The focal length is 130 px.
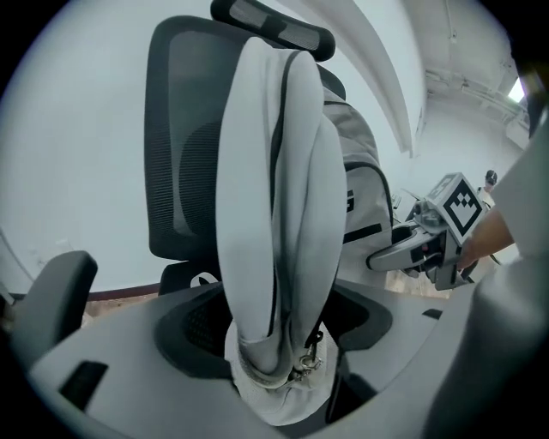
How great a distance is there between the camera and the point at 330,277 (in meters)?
0.073

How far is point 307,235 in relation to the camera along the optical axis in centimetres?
7.2

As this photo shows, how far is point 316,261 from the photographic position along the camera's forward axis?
0.240 ft

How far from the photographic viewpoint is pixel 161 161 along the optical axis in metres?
0.161

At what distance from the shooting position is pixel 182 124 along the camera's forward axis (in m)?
0.157

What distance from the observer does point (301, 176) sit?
7.2 cm

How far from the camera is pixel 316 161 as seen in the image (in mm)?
69
